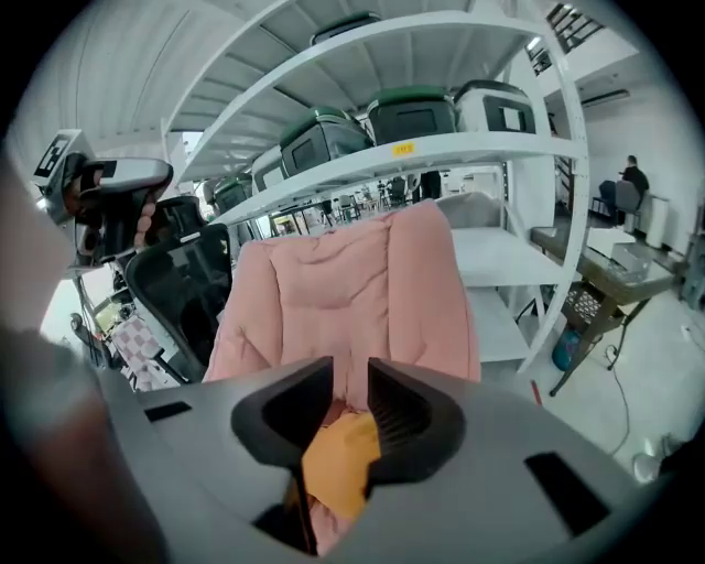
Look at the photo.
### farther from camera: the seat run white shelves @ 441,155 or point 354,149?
Point 354,149

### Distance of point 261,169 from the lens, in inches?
27.3 inches

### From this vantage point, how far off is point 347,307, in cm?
45.8 centimeters

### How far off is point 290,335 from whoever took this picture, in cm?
50.1 centimeters

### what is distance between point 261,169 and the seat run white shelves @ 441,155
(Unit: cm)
81.4 centimeters

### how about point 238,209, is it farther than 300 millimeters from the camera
Yes

